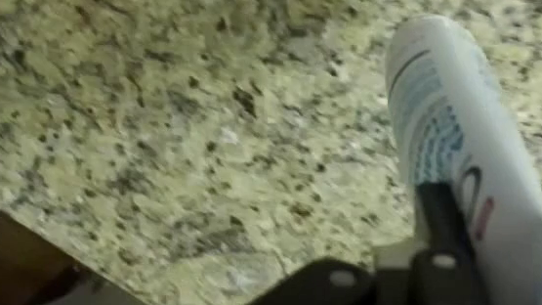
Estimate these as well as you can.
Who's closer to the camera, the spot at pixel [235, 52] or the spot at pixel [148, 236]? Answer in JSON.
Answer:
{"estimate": "spot at pixel [235, 52]"}
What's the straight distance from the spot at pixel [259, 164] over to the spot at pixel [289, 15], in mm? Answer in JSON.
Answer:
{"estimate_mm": 94}
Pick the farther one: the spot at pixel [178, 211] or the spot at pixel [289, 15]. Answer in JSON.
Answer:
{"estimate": "spot at pixel [178, 211]"}
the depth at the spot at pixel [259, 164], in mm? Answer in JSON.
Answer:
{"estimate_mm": 424}
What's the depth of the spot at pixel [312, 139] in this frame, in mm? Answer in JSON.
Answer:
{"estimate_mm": 413}
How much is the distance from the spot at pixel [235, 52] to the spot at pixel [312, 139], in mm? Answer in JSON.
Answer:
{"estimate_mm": 68}
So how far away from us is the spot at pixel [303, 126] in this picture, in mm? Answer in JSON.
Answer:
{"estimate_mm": 409}
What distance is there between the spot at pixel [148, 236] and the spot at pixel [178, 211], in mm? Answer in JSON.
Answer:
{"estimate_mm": 27}
